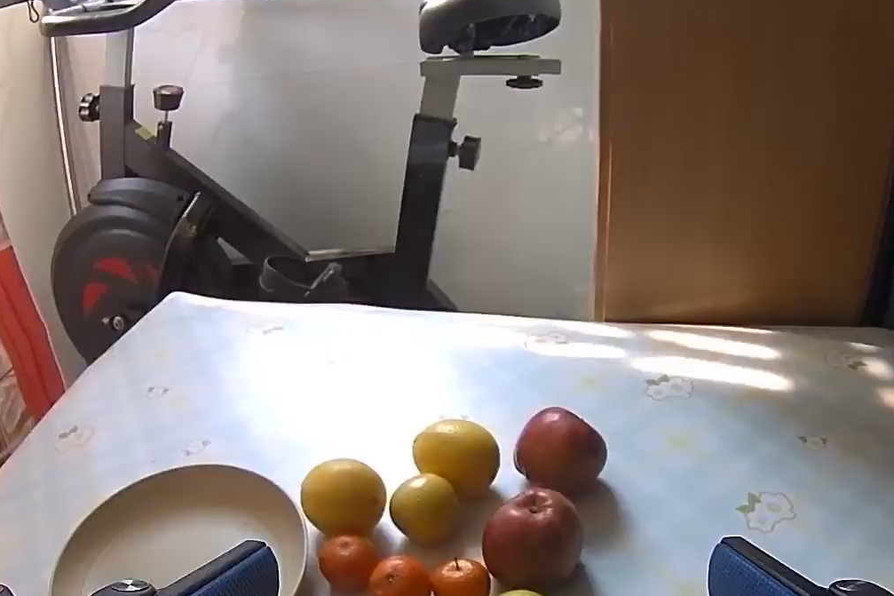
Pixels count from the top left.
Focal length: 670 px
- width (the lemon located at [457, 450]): 6cm
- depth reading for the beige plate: 46cm
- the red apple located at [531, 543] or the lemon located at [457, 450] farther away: The lemon
